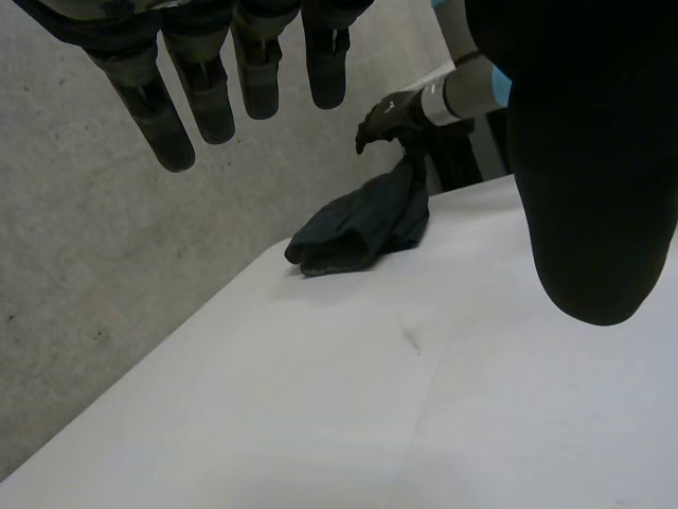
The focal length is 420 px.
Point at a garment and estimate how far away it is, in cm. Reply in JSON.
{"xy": [379, 220], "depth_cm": 58.2}
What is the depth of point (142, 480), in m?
0.390
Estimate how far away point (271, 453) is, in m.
0.345
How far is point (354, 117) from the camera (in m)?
1.433
